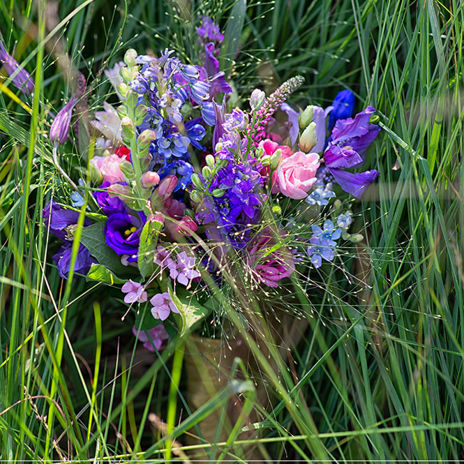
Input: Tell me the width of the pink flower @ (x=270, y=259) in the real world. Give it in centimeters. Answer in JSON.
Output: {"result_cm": 4.0}
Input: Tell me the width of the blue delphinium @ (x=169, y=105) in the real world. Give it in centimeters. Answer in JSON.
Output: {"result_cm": 5.7}
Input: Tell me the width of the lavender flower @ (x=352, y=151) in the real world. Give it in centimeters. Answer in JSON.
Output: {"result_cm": 4.6}
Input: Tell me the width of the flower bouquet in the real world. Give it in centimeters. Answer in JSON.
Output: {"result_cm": 27.2}
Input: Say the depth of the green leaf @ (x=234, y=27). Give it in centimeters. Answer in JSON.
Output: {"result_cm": 71.5}
